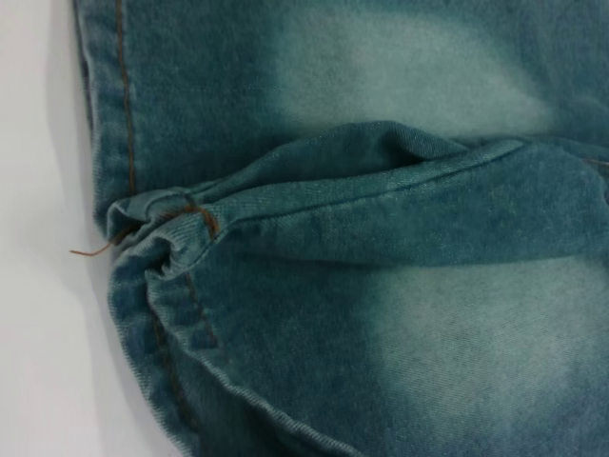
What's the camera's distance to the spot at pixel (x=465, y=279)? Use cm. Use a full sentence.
In camera coordinates, the spot at pixel (x=465, y=279) has a depth of 27.9 cm.
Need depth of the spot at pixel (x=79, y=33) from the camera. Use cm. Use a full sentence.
The depth of the spot at pixel (x=79, y=33) is 20.6 cm.
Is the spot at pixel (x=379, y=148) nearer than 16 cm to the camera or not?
No
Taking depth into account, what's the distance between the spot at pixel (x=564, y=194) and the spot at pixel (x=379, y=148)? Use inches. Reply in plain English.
Straight-line distance, the spot at pixel (x=564, y=194) to the spot at pixel (x=379, y=148): 4.2 in.
